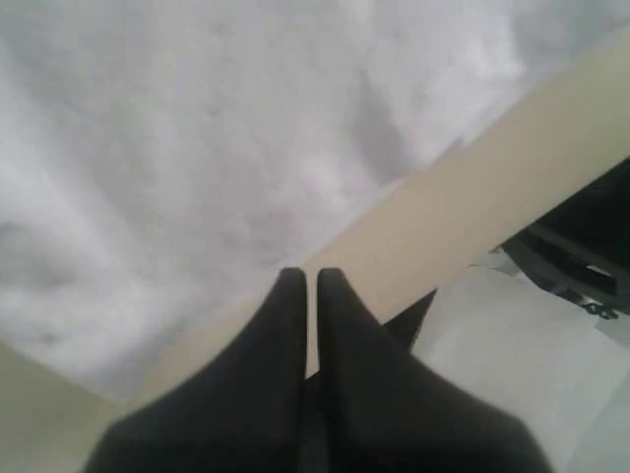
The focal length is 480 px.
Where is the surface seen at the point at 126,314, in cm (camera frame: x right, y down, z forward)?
(-5.2, 2.8, 13.5)

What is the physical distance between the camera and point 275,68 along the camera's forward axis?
0.335 ft

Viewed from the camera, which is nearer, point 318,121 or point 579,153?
point 318,121

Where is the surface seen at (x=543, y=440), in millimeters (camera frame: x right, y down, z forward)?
(206, 201, 436)

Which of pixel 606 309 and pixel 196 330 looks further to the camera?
pixel 606 309

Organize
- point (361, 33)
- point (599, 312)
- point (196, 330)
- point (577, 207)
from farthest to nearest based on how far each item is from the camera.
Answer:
point (599, 312)
point (577, 207)
point (196, 330)
point (361, 33)

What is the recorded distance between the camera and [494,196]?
169 millimetres

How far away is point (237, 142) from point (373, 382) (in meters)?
0.064

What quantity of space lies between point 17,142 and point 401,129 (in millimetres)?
87

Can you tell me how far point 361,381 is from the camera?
0.069 m

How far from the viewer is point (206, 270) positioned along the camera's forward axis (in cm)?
13.6

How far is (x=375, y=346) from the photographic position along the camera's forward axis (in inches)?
3.21

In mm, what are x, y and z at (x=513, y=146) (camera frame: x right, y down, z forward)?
(63, -21, 153)

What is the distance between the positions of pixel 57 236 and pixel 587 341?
41.8cm

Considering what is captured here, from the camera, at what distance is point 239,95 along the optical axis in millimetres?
103

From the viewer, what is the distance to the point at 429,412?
6.0 centimetres

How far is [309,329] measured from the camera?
0.179 metres

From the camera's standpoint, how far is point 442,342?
1.243ft

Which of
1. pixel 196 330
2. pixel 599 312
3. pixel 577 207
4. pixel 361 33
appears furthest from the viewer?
pixel 599 312

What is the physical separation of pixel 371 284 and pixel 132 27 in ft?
0.394

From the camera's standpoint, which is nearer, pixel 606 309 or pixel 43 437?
pixel 43 437

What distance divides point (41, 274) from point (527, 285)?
0.357m

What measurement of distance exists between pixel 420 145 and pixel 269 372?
0.085 metres
